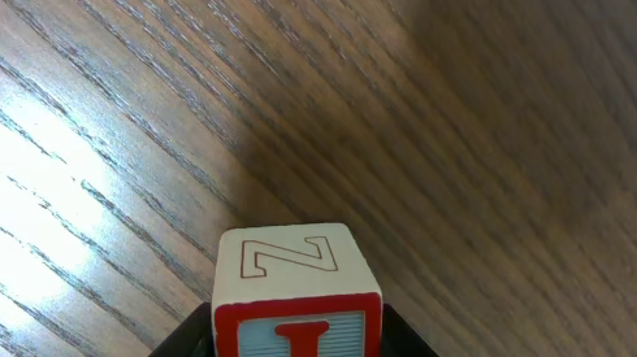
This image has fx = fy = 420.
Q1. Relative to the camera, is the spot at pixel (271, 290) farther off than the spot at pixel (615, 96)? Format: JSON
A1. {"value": false}

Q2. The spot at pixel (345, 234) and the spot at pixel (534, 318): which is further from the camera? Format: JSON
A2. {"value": "spot at pixel (534, 318)"}

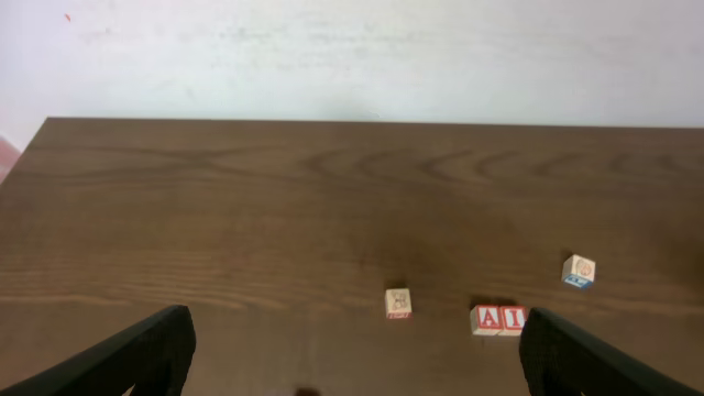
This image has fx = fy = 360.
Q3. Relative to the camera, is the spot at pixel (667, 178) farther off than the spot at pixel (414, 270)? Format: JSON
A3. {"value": true}

